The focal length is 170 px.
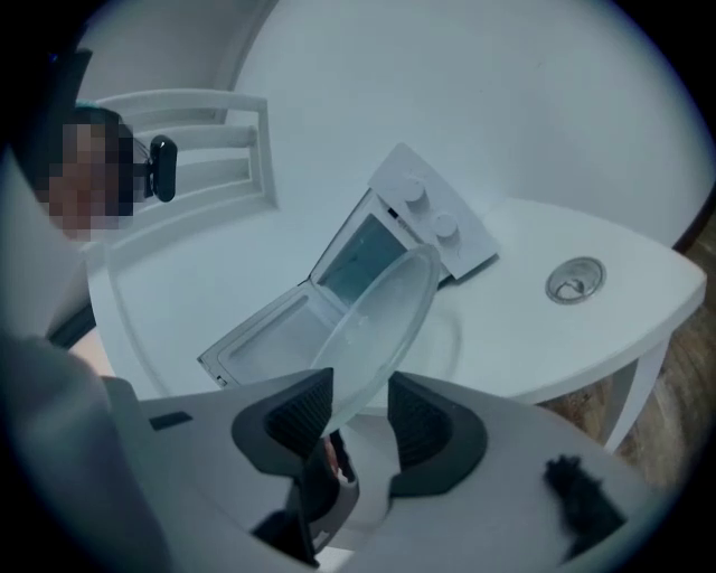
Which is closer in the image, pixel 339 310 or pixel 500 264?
pixel 500 264

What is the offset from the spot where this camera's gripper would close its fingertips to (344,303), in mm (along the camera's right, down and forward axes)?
(-44, -9, 428)

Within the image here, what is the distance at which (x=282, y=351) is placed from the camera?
36.3 centimetres

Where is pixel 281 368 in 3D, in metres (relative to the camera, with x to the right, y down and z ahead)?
(-0.177, 0.177, 0.342)

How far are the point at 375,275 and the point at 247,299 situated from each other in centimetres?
52.6

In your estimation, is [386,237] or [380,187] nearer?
[380,187]

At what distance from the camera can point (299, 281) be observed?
776mm

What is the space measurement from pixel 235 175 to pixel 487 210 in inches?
56.05

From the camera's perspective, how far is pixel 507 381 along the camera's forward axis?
11.3cm

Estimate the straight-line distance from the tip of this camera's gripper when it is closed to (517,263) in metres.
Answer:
0.287

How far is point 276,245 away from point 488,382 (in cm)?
93.3

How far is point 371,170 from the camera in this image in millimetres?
585

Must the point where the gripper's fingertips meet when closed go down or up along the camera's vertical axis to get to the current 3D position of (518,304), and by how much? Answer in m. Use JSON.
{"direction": "up", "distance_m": 0.035}

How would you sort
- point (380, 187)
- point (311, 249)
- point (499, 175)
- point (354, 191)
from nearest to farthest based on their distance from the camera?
point (380, 187) < point (499, 175) < point (354, 191) < point (311, 249)

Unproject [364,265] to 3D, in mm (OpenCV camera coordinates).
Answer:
(17, -101, 701)

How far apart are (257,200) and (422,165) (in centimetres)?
106.2

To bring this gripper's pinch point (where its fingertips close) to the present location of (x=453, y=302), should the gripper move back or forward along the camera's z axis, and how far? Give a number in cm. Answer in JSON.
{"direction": "forward", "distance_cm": 16.8}

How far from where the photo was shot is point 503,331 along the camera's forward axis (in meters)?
0.155

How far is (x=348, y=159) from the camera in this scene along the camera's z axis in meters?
0.601

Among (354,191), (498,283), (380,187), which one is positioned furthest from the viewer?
(354,191)

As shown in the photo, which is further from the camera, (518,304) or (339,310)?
(339,310)

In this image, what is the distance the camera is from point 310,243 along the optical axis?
3.097 ft

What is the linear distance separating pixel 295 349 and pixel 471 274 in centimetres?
41.7

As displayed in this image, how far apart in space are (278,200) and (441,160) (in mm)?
907

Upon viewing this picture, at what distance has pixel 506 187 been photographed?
38.9 cm

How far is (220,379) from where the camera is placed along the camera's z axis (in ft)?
0.816

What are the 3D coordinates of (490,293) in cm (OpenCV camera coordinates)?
(19.3, 0.6, 21.5)
